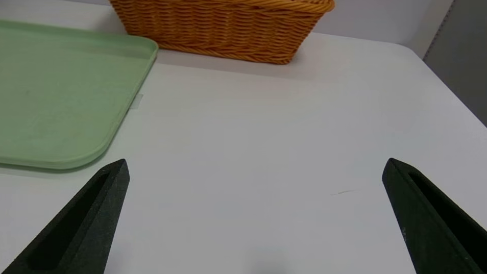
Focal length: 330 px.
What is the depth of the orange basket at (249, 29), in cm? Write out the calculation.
Real span ≈ 23.8 cm
Edge pixels: (126, 31), (310, 31)
Span in the image = 310 − 126 = 184 px
Depth = focal length × real span / span in the image = 330 × 23.8 / 184 = 42.7 cm
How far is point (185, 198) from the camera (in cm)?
25.0
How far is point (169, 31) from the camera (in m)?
0.43
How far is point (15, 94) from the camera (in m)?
0.33
